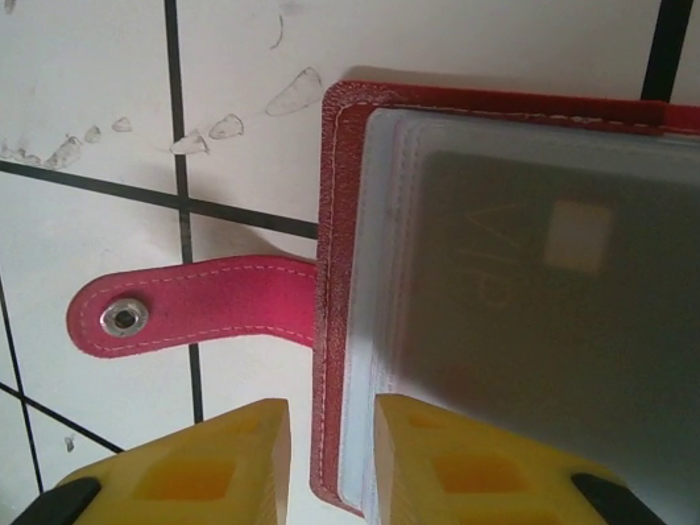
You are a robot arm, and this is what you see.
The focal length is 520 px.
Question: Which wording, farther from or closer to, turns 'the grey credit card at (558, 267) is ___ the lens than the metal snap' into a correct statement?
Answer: closer to

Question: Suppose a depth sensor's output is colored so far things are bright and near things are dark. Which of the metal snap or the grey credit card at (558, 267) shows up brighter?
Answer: the metal snap

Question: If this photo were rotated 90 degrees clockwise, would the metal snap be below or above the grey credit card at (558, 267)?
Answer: above

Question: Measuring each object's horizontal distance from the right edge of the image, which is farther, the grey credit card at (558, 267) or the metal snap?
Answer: the metal snap

